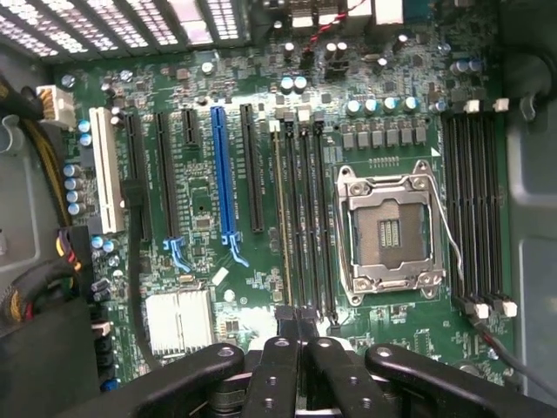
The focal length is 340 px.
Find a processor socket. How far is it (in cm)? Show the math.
Location: (387, 213)
Endpoints: (384, 176), (393, 290)
Span in the image = sqrt((393 - 384)**2 + (290 - 176)**2) = 114 px
Actual span ~ 8.4 cm
Distance = focal length * actual span / span in the image = 340 * 8.4 / 114 = 25.1 cm
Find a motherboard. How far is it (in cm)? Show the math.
Location: (325, 174)
Endpoints: (88, 227), (506, 191)
Span in the image = sqrt((506 - 88)**2 + (227 - 191)**2) = 420 px
Actual span ~ 30.9 cm
Distance = focal length * actual span / span in the image = 340 * 30.9 / 420 = 25.0 cm
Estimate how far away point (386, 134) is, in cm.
24.4
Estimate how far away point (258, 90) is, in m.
0.247
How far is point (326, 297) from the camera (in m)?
0.252
